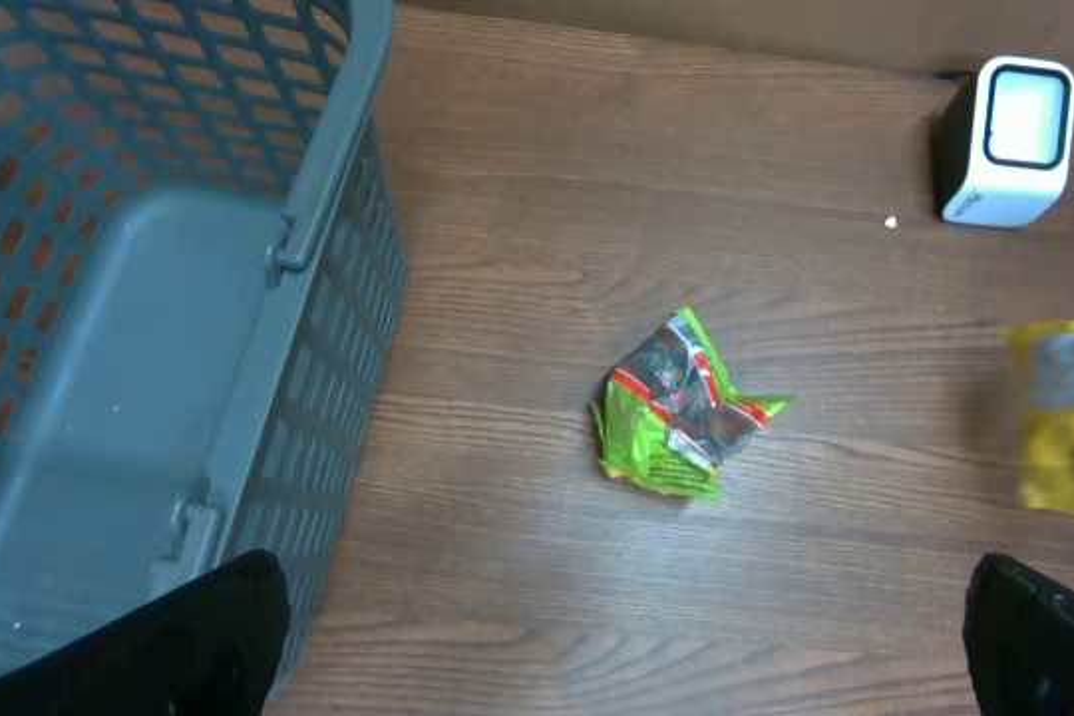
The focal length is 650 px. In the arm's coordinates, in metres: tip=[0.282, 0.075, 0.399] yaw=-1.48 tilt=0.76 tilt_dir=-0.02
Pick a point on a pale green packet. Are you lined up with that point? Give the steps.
Pale green packet: pixel (679, 418)
Spot straight below the gripper: (559, 566)
Offset right in the image ~ 0.084 m
Offset up in the image ~ 0.107 m
Image right, in the arm's axes = (cos(yaw), sin(yaw)) = (cos(-1.48), sin(-1.48)) = (0.091, -0.996)
Image up, in the arm's axes = (-sin(yaw), cos(yaw)) = (0.996, 0.091)
Move = offset right * image right + offset up * image up = 0.084 * (0.091, -0.996) + 0.107 * (0.996, 0.091) = (0.114, -0.074) m
New position = tip + move = (0.282, 0.075) + (0.114, -0.074) = (0.396, 0.001) m
Length of the move = sqrt(0.114**2 + (-0.074)**2) = 0.136 m
Lined up (within 0.02 m)? 0.136 >= 0.02, so no
